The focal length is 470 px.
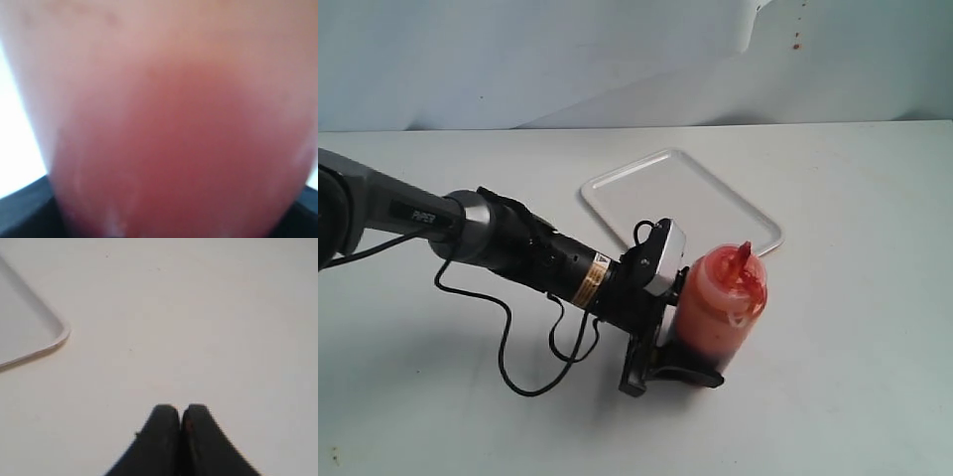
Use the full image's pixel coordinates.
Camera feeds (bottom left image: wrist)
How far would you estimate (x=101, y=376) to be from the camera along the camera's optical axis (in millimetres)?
415

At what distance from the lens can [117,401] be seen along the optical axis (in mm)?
389

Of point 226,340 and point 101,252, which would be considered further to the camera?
point 101,252

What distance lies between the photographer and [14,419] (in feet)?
1.23

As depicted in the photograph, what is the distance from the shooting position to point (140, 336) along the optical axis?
463 mm

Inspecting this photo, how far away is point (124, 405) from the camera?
1.259 ft

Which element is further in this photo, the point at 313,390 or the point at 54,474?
the point at 313,390

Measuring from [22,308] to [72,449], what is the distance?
0.22 metres

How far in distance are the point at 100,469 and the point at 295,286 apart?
0.33m

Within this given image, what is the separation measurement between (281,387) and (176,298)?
17.6 cm

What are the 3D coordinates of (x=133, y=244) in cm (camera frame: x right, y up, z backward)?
(-3.5, 15.5, -64.5)

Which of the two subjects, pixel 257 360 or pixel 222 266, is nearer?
pixel 257 360

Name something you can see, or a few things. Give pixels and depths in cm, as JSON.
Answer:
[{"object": "table", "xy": [268, 323], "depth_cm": 48.0}]

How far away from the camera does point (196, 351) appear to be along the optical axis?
44.2 centimetres

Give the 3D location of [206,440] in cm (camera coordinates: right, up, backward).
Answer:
(1.0, -1.7, -9.7)

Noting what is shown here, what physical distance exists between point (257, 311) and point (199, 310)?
6.3 centimetres

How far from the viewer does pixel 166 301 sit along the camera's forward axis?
0.52 m

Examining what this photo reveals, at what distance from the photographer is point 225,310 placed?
50.3 centimetres
